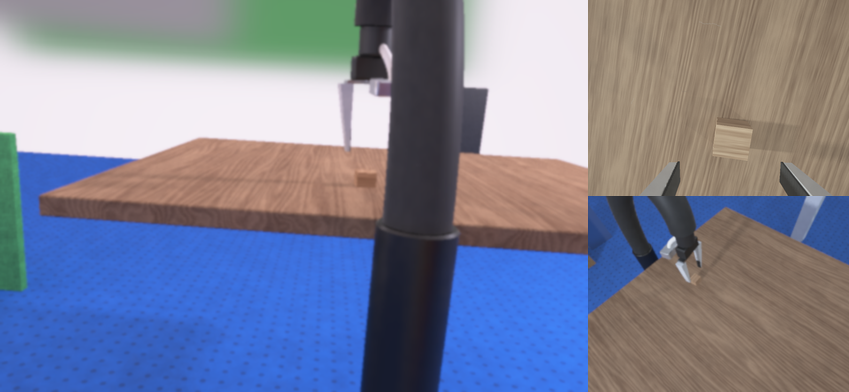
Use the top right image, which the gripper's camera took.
Question: How far away does pixel (779, 130) sit from the point where this was shot?
Answer: Roughly 0.158 m.

Question: How far away does the block at (732, 139) sit from the point where this was shot?
Answer: Roughly 0.132 m.

Question: How far away does pixel (598, 171) sit from the point where this was shot?
Answer: Roughly 0.166 m.

Question: How far away does pixel (806, 95) sit from the point where this was shot?
Answer: Roughly 0.153 m.

Question: How far away does pixel (694, 32) sit from the point where this was shot?
Answer: Roughly 0.145 m.

Question: How far away does pixel (720, 18) sit from the point where this was shot?
Answer: Roughly 0.143 m.

Question: What distance is pixel (711, 83) from the camera at?
Answer: Looks like 0.152 m.

